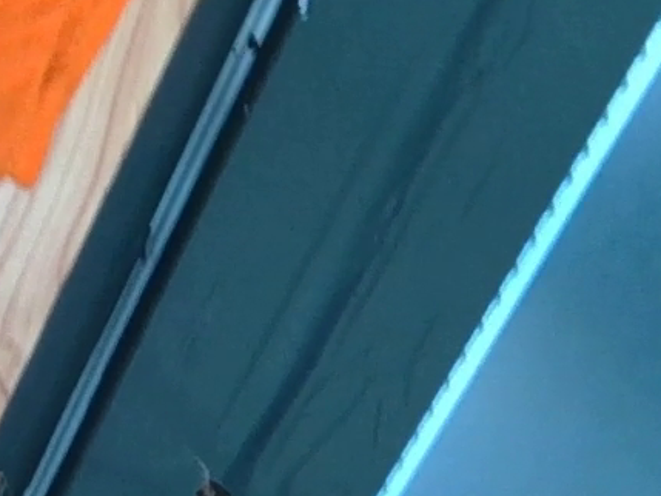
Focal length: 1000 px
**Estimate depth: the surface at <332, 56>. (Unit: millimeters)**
Close to 284mm.

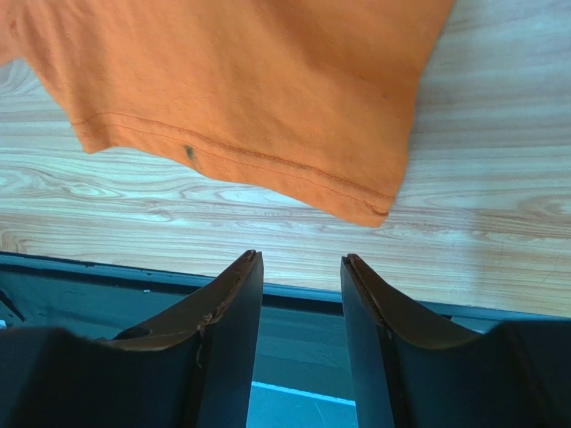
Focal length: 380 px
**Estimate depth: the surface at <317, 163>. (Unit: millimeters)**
Close to 178mm.

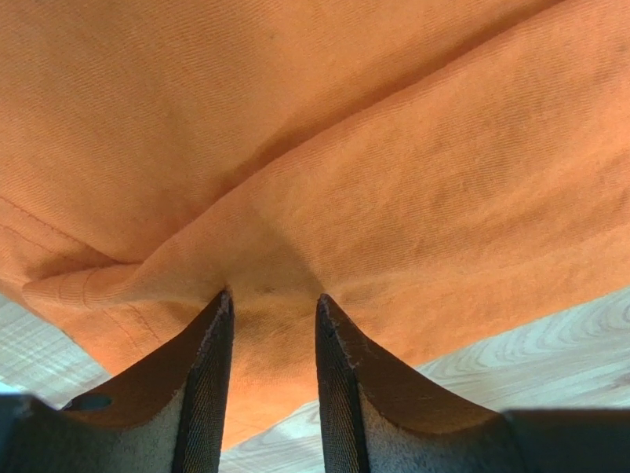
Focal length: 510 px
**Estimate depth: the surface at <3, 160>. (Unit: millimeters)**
Close to 116mm.

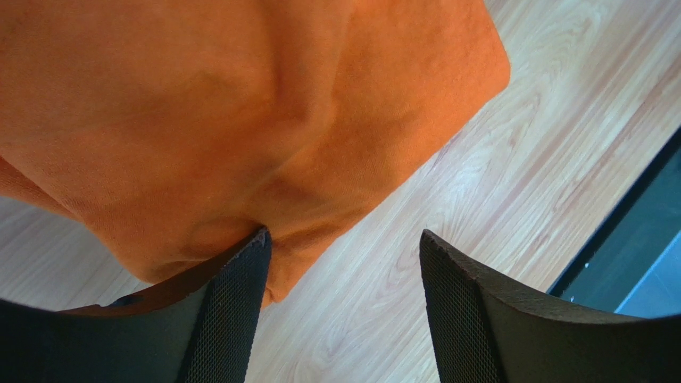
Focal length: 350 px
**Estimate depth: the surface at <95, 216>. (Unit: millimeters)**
Close to 110mm.

